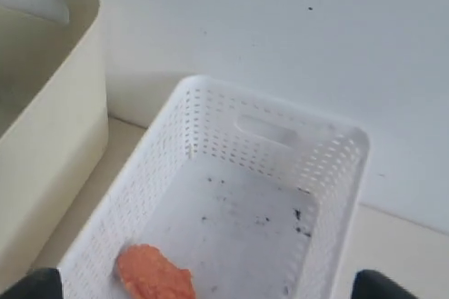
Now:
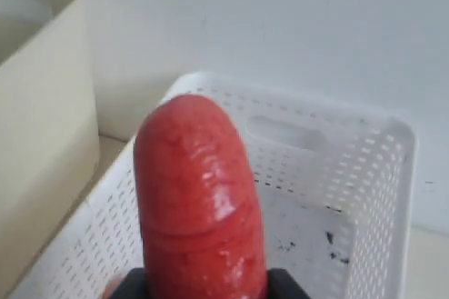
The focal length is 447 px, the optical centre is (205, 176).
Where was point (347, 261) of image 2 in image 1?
[309, 234]
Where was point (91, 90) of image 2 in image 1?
[104, 86]
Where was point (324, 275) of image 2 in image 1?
[291, 247]
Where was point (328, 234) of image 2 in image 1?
[297, 211]
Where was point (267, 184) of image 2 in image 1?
[251, 168]
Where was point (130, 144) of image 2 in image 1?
[141, 143]
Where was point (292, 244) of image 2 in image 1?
[267, 219]
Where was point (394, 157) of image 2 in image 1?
[353, 157]
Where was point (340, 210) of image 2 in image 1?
[308, 192]
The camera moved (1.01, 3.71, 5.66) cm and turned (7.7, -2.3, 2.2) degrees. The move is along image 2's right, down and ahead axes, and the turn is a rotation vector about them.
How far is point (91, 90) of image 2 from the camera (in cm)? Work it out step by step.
Match in image 1: (104, 86)
Lens distortion: small
Without the rotation = (104, 86) rotated by (-7.7, 2.3, -2.2) degrees = (122, 151)
Shift in y = 151 - 90 = 61 px
Pixels from centre = 151 - 176 = -25 px
Depth = (focal length * move down - pixels from centre * move ahead) / shift = (447 * 3.71 - (-25) * 5.66) / 61 = (1658.37 - (-141.5)) / 61 = 1799.87 / 61 = 29.5 cm
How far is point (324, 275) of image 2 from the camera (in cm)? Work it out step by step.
Match in image 1: (291, 247)
Lens distortion: small
Without the rotation = (291, 247) rotated by (-7.7, 2.3, -2.2) degrees = (317, 307)
Shift in y = 307 - 275 = 32 px
Pixels from centre = 307 - 176 = 131 px
Depth = (focal length * move down - pixels from centre * move ahead) / shift = (447 * 3.71 - 131 * 5.66) / 32 = (1658.37 - 741.46) / 32 = 916.91 / 32 = 28.7 cm
